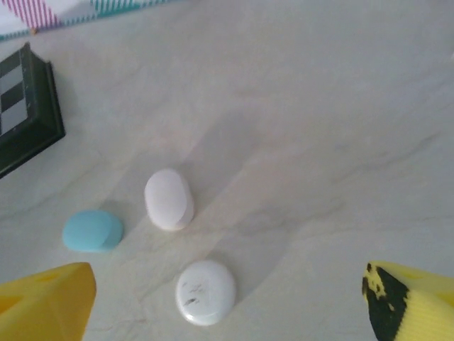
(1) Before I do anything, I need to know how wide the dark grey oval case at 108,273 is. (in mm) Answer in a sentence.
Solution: I don't see the dark grey oval case anywhere in the frame.
(2) Give me the depth of the round case at 206,292. (in mm) Tell me briefly.
Solution: 228 millimeters or so.
